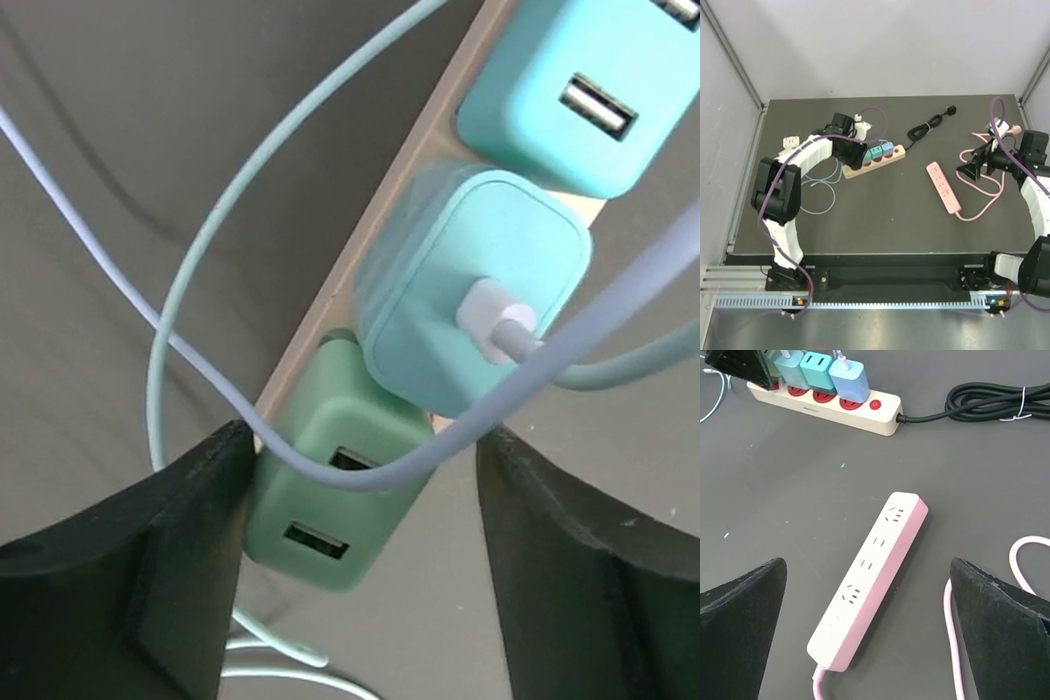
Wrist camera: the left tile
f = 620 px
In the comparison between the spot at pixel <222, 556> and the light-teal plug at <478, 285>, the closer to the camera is the light-teal plug at <478, 285>.
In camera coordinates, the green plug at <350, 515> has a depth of 5 inches.
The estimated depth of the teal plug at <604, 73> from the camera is 4 inches.
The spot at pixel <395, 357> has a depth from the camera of 4 inches.
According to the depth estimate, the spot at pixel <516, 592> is 4 inches from the camera.
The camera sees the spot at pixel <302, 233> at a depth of 7 inches.
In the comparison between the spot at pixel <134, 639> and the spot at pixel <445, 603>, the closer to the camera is the spot at pixel <134, 639>.
